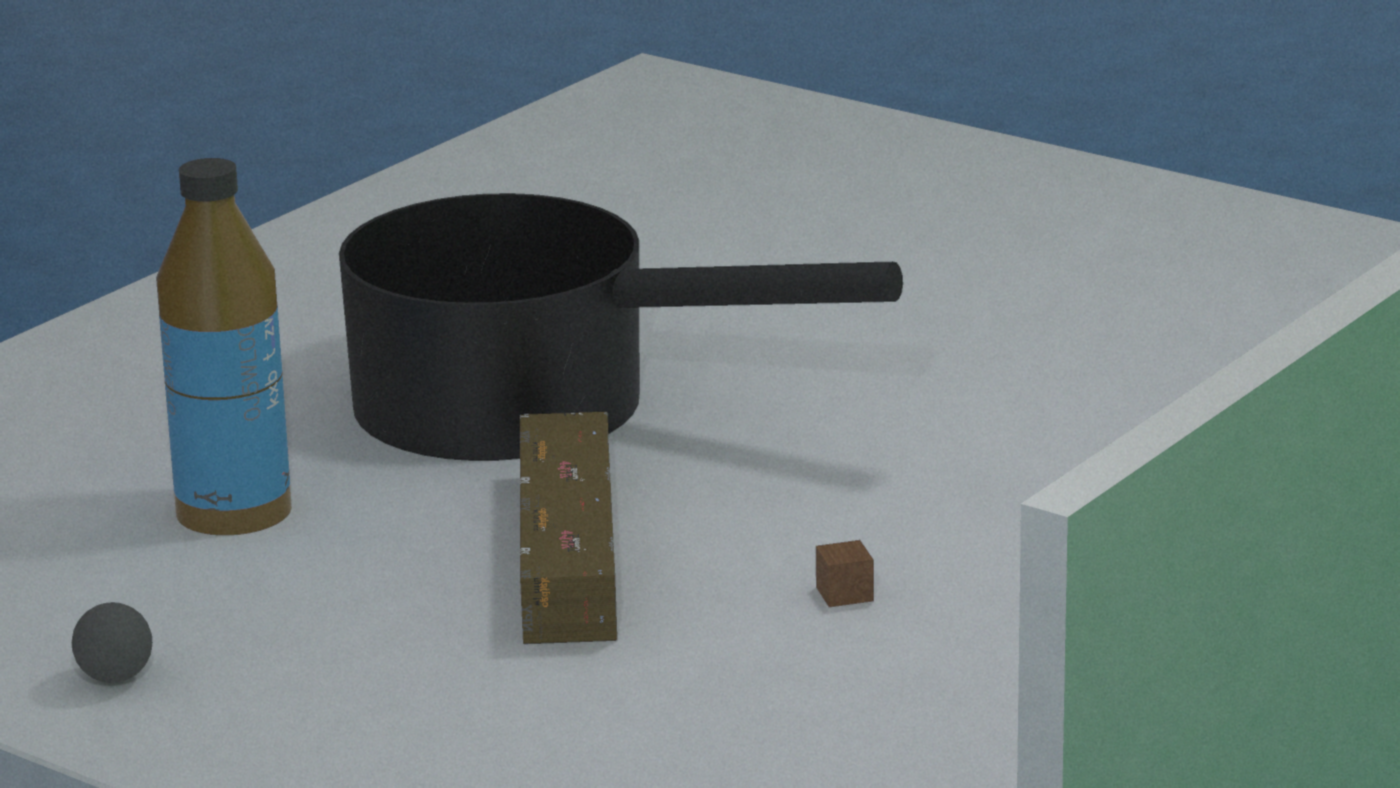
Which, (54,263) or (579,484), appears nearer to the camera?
(579,484)

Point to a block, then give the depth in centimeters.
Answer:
[844, 573], 197.6 centimeters

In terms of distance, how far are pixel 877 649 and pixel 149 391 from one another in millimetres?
530

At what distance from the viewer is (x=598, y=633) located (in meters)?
1.950

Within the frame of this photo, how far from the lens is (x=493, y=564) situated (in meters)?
2.035

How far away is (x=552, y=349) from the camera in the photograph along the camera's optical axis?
2.134 metres

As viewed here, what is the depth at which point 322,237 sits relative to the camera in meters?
2.468

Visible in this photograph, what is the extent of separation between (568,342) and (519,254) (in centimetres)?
15.4

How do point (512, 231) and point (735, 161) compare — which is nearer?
point (512, 231)

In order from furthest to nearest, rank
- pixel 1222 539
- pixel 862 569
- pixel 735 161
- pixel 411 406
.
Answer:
pixel 735 161
pixel 411 406
pixel 862 569
pixel 1222 539

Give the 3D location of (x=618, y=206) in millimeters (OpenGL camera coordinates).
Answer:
(-53, 121, -2507)

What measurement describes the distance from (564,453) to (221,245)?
0.701ft

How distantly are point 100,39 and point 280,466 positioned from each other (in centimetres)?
350.9

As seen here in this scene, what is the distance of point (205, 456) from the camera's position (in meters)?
2.056

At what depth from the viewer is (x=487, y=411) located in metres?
2.140

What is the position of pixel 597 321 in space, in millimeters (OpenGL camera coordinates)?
(-57, 40, -2146)

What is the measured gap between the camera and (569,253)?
89.20 inches

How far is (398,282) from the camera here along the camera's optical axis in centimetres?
225.9

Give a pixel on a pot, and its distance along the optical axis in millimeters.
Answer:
[532,346], 2128 millimeters
